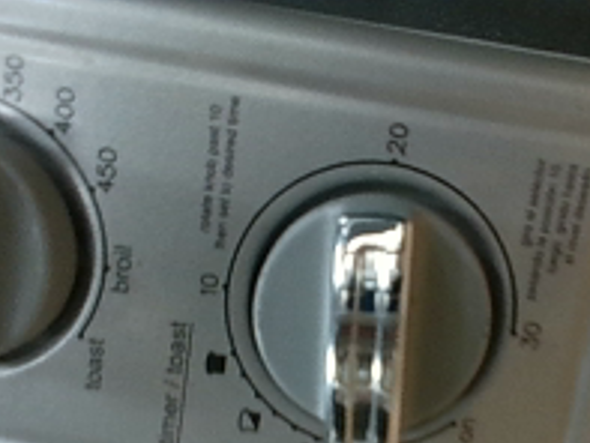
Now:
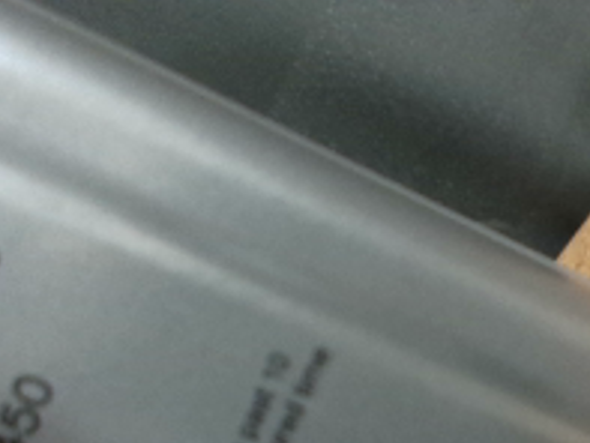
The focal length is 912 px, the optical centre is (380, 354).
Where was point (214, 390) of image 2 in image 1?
[189, 133]
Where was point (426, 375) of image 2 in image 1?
[292, 96]
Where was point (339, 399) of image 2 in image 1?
[252, 121]
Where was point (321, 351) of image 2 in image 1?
[235, 98]
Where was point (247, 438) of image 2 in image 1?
[213, 155]
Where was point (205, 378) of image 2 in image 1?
[183, 127]
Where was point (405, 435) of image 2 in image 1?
[292, 132]
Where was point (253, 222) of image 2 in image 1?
[181, 41]
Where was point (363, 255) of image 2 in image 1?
[240, 42]
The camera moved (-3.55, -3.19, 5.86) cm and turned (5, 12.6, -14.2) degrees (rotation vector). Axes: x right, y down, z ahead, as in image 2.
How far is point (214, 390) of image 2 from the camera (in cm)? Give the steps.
Match in image 1: (189, 133)
Lens distortion: small
Corrected for the turn = (189, 133) rotated by (-5, -12.6, 14.2) degrees = (29, 136)
Parallax in y = 136 − 390 = -254 px
Pixels from centre = 136 − 354 = -218 px
Depth = (focal length × move down − pixels from centre × move ahead) ÷ parallax = (912 × (-3.19) − (-218) × 5.86) ÷ (-254) = (-2909.28 − (-1277.48)) ÷ (-254) = -1631.8 ÷ (-254) = 6.4 cm
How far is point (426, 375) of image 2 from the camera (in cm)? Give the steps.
Match in image 1: (292, 96)
Lens distortion: small
Corrected for the turn = (292, 96) rotated by (-5, -12.6, 14.2) degrees = (147, 133)
Parallax in x = 147 − 426 = -279 px
Pixels from centre = 147 − 380 = -233 px
Depth = (focal length × move right − pixels from centre × move ahead) ÷ parallax = (912 × (-3.55) − (-233) × 5.86) ÷ (-279) = (-3237.6 − (-1365.38)) ÷ (-279) = -1872.22 ÷ (-279) = 6.7 cm
